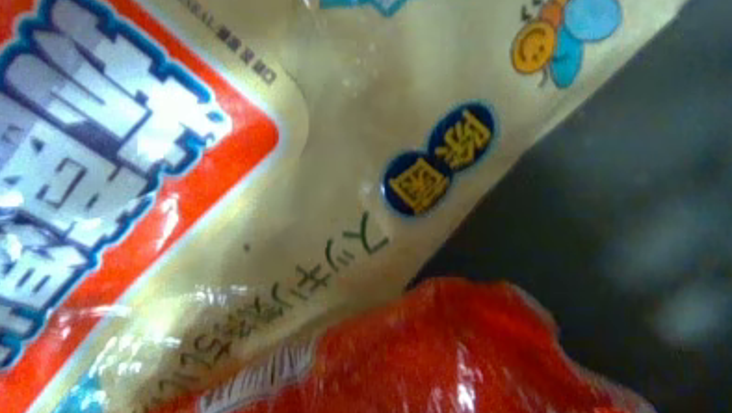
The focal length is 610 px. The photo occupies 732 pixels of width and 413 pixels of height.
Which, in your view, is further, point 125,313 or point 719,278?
point 719,278

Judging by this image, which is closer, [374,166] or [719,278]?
[374,166]

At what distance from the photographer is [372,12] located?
81 millimetres

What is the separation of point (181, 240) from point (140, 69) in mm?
27

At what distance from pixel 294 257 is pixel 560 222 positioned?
6.1cm

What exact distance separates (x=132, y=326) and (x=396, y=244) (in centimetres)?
4.6

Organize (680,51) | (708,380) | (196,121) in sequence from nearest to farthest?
(196,121) → (680,51) → (708,380)

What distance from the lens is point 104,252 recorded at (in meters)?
0.090

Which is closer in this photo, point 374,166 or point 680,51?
point 374,166

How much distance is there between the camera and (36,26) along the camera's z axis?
0.240 ft

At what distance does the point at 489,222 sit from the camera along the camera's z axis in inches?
4.92

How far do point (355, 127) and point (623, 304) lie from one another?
84 millimetres

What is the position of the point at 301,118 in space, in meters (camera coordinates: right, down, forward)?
(-0.009, -0.012, 0.086)

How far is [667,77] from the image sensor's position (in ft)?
0.402

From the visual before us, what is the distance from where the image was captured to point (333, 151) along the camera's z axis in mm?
89

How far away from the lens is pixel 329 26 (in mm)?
81

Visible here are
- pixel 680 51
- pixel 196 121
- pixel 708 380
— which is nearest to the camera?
pixel 196 121

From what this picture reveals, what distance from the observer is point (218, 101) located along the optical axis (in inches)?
3.28

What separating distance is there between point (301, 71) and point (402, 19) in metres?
0.015

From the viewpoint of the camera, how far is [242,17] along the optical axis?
0.079 meters

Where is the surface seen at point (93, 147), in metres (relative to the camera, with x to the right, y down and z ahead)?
(-0.038, -0.008, 0.082)

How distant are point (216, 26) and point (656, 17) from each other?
0.065 metres

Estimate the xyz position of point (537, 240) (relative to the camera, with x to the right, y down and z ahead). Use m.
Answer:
(0.036, 0.007, 0.129)
